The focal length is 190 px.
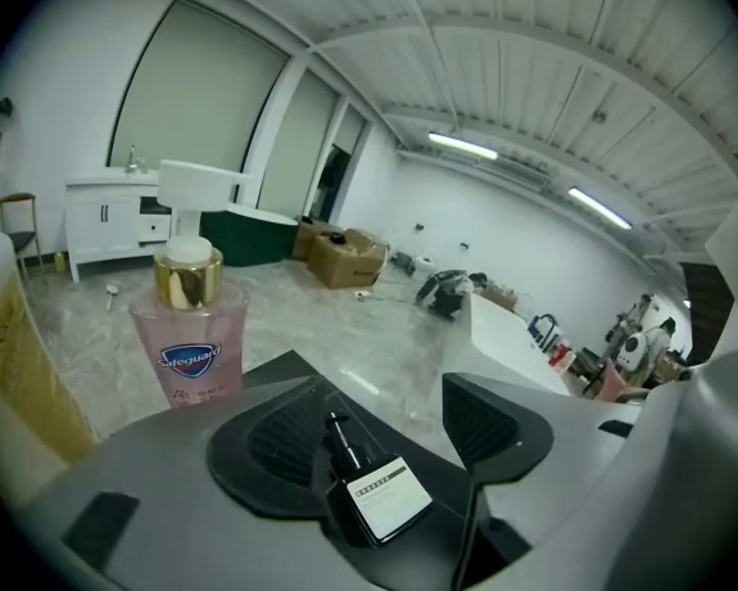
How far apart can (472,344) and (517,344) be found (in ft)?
1.841

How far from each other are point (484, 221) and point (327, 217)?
10.719 ft

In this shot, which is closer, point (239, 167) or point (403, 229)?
point (239, 167)

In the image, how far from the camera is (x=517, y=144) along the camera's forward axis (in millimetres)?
1787

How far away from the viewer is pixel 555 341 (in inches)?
45.25

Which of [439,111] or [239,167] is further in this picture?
[439,111]

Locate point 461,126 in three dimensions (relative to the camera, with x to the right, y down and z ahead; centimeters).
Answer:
(134.0, -251.4, 211.4)

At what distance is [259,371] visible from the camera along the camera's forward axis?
0.265 meters

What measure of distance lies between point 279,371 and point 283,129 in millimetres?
3026

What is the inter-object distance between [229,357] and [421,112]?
12.635 feet

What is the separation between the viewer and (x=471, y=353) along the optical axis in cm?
102.5

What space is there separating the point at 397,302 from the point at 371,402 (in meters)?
1.645

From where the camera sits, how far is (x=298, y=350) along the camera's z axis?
1300mm

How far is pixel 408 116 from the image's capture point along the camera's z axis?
2.452 metres

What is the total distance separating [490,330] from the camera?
1.284 metres

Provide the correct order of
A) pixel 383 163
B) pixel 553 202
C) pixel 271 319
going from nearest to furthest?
1. pixel 271 319
2. pixel 553 202
3. pixel 383 163

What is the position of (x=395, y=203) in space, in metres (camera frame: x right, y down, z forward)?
(0.632, -2.217, 4.366)

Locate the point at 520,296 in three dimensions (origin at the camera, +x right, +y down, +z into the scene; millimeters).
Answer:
(3174, 52, 3431)

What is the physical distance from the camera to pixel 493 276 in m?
3.660

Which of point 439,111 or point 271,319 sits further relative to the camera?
point 439,111

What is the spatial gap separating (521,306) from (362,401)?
4.031 metres

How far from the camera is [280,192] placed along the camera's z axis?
8.218 ft

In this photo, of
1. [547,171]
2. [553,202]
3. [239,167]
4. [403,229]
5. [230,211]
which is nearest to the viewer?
[230,211]
